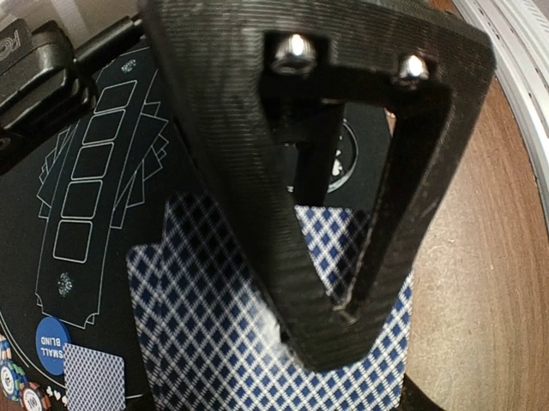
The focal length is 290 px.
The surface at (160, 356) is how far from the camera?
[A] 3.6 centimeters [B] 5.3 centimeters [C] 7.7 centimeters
B
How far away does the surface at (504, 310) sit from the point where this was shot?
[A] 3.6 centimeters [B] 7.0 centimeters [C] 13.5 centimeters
C
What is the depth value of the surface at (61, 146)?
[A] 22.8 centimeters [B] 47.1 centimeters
A
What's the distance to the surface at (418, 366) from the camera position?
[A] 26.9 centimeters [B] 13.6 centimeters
B
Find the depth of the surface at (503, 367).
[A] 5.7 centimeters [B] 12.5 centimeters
B
